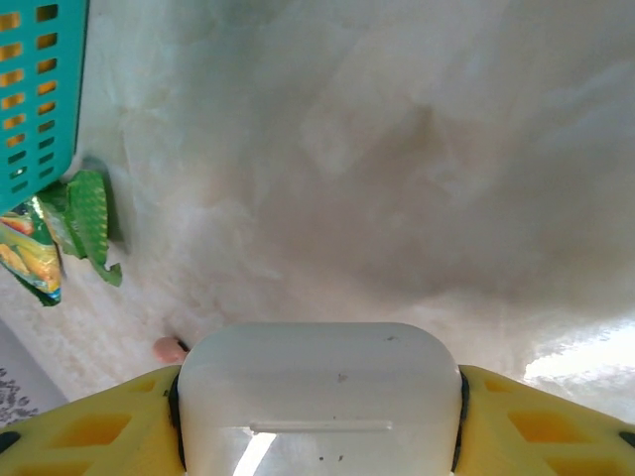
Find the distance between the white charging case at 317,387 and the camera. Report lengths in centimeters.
7.5 cm.
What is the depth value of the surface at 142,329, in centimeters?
26.7 cm.
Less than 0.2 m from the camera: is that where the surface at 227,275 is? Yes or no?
Yes.
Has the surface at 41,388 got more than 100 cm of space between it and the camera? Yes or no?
No.
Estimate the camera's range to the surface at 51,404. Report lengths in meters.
0.641 m.
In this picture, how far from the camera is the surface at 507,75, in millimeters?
79 mm.
